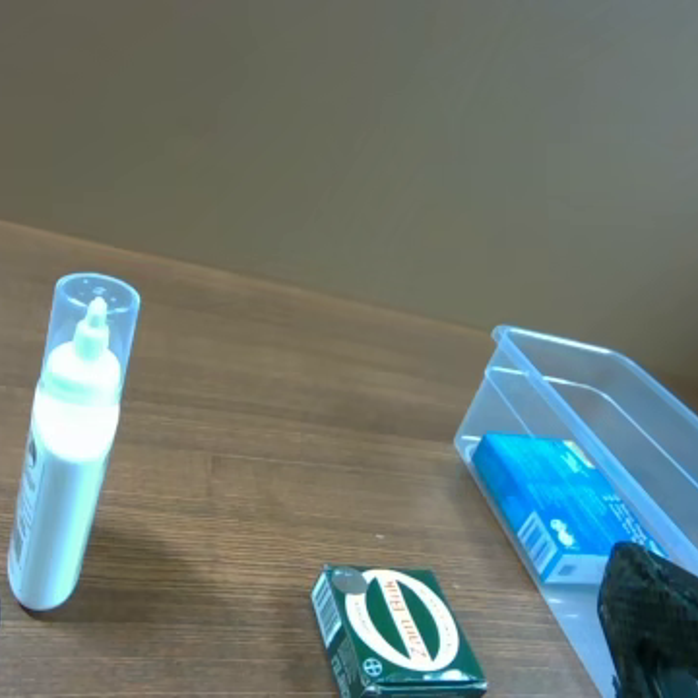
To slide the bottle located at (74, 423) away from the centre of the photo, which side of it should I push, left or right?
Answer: Right.
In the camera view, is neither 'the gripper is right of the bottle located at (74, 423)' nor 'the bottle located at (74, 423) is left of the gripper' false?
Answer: Yes.
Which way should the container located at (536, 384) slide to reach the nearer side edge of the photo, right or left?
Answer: Right.
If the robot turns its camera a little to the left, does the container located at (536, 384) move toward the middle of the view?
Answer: No.
